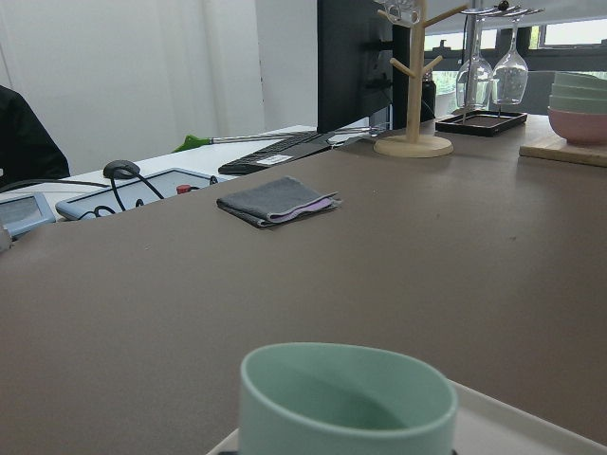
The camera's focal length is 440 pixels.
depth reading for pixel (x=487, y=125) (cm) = 94.4
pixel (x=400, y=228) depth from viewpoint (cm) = 50.4
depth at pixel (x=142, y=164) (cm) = 127.8
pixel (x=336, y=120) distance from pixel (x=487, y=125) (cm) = 32.7
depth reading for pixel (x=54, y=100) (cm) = 216.4
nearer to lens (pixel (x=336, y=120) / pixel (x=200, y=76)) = pixel (x=336, y=120)
